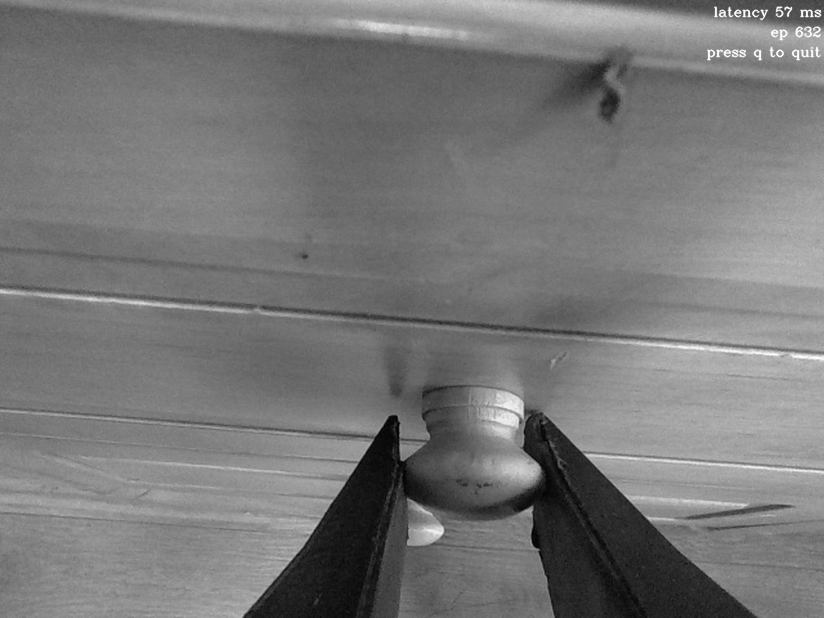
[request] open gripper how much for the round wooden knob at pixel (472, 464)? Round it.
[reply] 2cm
